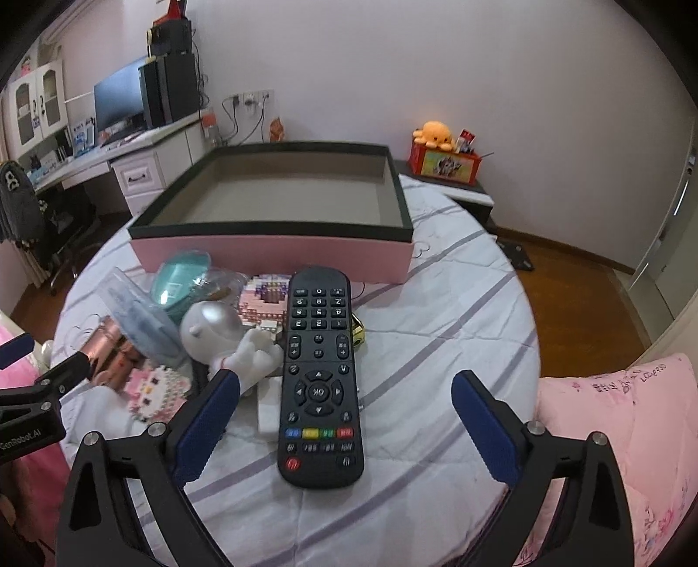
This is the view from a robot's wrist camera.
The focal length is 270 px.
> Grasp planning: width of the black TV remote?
~1.6 inches
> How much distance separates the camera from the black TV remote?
~4.8 inches
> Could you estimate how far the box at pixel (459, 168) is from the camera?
~43.5 inches
